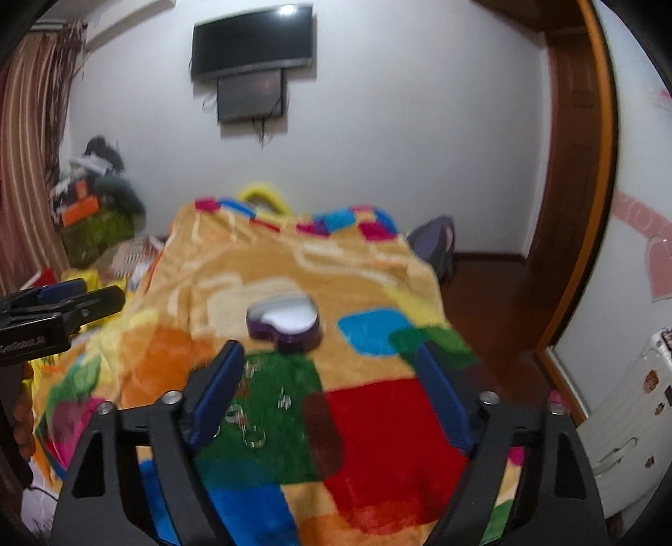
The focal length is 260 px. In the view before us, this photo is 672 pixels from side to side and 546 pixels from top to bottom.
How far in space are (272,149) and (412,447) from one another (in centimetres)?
154.6

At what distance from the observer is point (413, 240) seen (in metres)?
1.519

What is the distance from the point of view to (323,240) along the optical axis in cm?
82.0

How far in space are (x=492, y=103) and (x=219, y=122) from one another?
5.786ft

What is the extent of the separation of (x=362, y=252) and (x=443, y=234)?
0.884 m

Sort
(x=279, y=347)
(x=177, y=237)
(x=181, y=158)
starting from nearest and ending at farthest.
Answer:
1. (x=279, y=347)
2. (x=177, y=237)
3. (x=181, y=158)

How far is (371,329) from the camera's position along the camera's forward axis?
35.1 centimetres

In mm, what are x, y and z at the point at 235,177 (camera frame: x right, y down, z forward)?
(-567, -621, 1448)

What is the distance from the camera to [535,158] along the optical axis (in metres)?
1.333

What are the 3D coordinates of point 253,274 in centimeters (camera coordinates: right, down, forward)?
(-13.6, -0.6, 46.3)

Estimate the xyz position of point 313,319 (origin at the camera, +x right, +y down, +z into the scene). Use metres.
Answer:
(-0.018, 0.052, 0.319)

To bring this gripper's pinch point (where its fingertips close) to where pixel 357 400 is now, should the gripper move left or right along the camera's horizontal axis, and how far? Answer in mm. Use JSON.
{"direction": "right", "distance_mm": 29}

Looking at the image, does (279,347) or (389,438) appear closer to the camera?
(389,438)

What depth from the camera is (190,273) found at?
486 mm

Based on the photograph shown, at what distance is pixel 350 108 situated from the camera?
1.252 metres

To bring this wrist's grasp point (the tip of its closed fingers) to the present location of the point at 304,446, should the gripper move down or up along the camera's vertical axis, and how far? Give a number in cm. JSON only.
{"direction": "down", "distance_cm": 11.5}

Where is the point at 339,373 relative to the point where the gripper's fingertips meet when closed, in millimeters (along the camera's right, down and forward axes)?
(12, 69, 144)

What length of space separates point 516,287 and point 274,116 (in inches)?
74.93

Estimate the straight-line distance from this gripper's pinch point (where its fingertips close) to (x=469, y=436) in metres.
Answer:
0.083

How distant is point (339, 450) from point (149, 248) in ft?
3.780

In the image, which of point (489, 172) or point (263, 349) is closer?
point (263, 349)

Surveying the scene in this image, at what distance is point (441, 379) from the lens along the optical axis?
3.30 inches

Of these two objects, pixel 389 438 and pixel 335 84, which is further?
pixel 335 84

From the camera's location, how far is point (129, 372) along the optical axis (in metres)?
0.219

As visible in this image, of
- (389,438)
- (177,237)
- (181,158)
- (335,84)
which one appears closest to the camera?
(389,438)

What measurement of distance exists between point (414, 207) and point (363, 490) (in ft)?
5.369

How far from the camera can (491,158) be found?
136.9 centimetres
